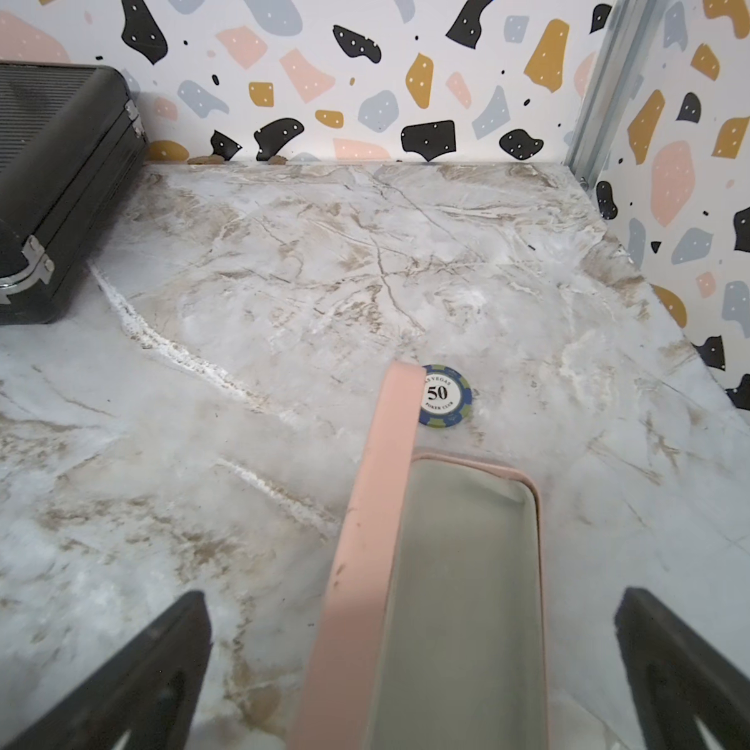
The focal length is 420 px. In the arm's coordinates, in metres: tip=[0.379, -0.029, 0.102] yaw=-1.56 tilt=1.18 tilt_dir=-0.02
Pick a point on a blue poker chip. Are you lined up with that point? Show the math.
Blue poker chip: pixel (449, 392)
Going straight down, the gripper lands at: (402, 678)
Error right in the image ≈ 0.022 m
Error up in the image ≈ 0.129 m
Image right, in the arm's axes = (cos(yaw), sin(yaw)) = (cos(-1.56), sin(-1.56)) = (0.011, -1.000)
Image up, in the arm's axes = (-sin(yaw), cos(yaw)) = (1.000, 0.011)
Move = error right × image right + error up × image up = 0.022 × (0.011, -1.000) + 0.129 × (1.000, 0.011) = (0.129, -0.021) m
Goal = tip + move = (0.379, -0.029) + (0.129, -0.021) = (0.508, -0.050) m
Distance to move = √(0.129² + (-0.021)²) = 0.131 m
Lined up (within 0.02 m)? 0.131 ≥ 0.02, so no
